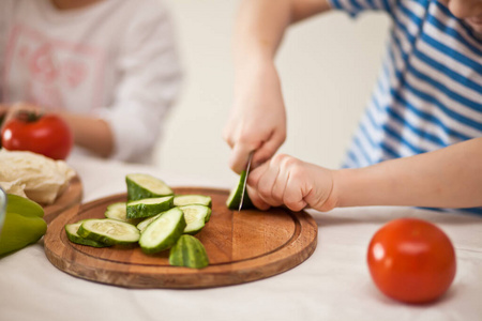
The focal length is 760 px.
Question: What's the depth to the cucumber slice @ (108, 231)? No need to be exact.
Answer: 73 cm

Question: nearer the camera? the wooden cutting board @ (220, 239) or the red tomato @ (411, 260)
Answer: The red tomato

Question: Which of the knife and point (403, 233) is the camera farther from?
Answer: The knife

Question: Report the depth value at point (261, 14). No need to be exact.
Answer: 99 cm

Question: So how far away from us is point (403, 251) in this picture? No need to be exact.
Answer: 64 cm

